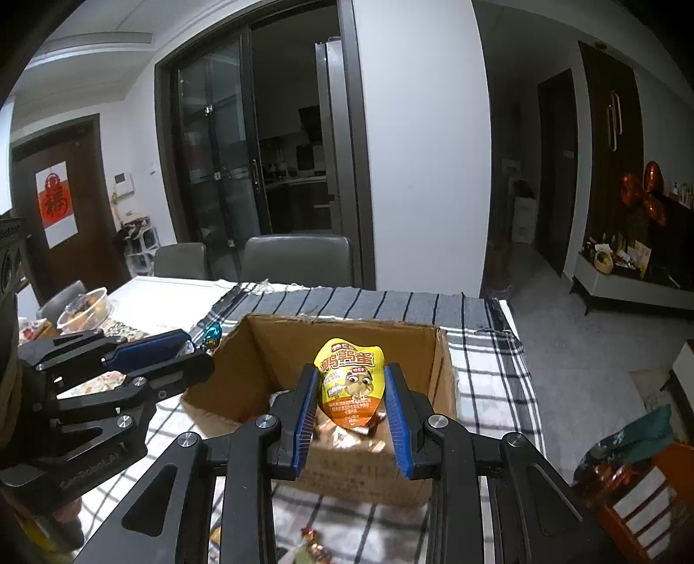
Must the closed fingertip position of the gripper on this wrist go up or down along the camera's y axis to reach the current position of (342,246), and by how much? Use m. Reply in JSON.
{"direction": "up", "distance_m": 0.177}

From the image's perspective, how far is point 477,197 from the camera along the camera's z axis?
1.119m

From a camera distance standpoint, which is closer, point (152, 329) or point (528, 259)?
point (152, 329)

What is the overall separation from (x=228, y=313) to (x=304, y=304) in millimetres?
196

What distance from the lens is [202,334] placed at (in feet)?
1.790

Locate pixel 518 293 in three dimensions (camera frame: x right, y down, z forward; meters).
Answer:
(1.373, -0.046, 1.882)

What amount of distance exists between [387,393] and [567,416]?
1.440 m

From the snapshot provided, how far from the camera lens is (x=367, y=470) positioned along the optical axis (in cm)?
16.8

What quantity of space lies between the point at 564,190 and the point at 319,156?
3123 mm

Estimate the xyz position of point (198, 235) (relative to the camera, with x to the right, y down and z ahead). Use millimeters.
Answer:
(-1230, -515, 1872)

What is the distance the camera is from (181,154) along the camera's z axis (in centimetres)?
151.5

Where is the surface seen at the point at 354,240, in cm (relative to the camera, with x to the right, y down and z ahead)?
(2.0, -33.5, 150.9)

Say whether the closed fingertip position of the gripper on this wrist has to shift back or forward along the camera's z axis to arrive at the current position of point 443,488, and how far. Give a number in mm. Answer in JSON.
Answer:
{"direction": "back", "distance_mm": 78}

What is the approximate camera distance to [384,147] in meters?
1.121

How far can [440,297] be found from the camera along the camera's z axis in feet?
1.944

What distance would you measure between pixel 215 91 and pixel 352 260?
1.640 m

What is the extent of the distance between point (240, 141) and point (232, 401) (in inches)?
65.50

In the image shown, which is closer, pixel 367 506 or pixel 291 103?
pixel 367 506

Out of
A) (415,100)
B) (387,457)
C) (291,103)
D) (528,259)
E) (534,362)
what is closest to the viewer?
(387,457)

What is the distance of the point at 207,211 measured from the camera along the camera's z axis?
1.730m

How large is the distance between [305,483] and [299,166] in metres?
4.027

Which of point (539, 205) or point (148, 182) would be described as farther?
point (539, 205)

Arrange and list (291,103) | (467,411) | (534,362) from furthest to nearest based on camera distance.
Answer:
1. (291,103)
2. (534,362)
3. (467,411)

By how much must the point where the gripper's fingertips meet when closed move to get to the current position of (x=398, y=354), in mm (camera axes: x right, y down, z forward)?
(52, 25, 162)

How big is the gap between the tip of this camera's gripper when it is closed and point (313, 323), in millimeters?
171

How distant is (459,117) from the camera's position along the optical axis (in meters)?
0.941

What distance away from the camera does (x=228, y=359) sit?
0.275m
